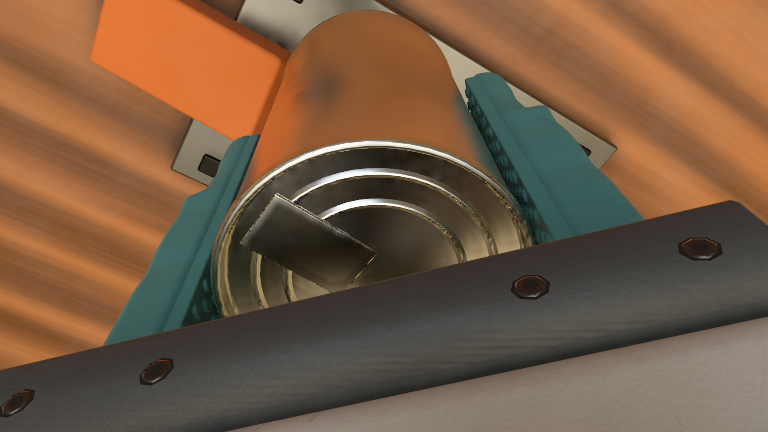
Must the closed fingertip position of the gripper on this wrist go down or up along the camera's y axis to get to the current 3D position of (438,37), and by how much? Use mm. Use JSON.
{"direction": "up", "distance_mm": 66}

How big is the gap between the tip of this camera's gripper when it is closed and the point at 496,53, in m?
0.149

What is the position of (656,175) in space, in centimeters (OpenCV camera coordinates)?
(17.0, -2.5, 34.4)

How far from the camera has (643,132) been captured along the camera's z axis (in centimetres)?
32.8

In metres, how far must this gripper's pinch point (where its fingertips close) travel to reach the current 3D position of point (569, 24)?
0.170

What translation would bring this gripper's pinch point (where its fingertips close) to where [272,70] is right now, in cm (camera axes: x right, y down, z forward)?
(-4.8, -4.3, 7.4)

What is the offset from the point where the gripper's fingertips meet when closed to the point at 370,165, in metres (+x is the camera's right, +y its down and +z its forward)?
(0.002, 0.016, -0.080)

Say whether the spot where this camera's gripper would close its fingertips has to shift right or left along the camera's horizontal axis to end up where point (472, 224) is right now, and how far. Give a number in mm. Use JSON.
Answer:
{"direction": "right", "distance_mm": 23}

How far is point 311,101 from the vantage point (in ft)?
0.411

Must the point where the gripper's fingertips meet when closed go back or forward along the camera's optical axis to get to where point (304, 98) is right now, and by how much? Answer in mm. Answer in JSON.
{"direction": "back", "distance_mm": 54}

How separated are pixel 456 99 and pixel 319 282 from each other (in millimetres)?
62

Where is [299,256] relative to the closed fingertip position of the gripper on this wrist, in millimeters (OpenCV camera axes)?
(-12, 34, -73)

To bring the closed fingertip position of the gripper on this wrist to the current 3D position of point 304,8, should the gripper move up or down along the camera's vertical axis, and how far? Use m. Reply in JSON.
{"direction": "up", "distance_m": 0.077}

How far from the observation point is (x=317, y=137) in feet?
0.342

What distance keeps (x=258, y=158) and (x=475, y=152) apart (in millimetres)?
46

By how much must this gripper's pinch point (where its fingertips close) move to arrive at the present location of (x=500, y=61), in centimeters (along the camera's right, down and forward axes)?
(6.9, -5.9, 11.9)

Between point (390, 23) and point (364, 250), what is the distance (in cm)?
10.5

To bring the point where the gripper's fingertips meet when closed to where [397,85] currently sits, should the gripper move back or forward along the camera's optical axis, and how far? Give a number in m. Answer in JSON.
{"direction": "back", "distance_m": 0.056}

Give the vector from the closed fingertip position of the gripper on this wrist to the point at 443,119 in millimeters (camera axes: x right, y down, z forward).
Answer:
(17, 5, -66)

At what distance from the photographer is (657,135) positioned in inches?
12.98
